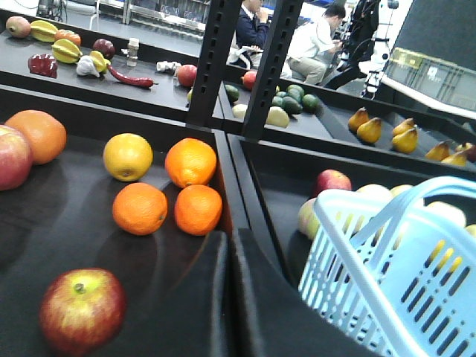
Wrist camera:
Query: How should I move — left/right, up/down — so the gripper aims at the apple located at column 82, row 308 in cm?
Result: 12.3 cm left and 15.8 cm down to line up with the apple located at column 82, row 308.
Query: Project the fingertip-to-basket located at column 349, row 224 vector onto the approach axis: how long is it in cm?
Result: Around 32.4 cm forward.
Query: how far in front of the tool tip is the apple located at column 82, row 308, along the approach
(in cm)
Result: 14.8 cm or so.
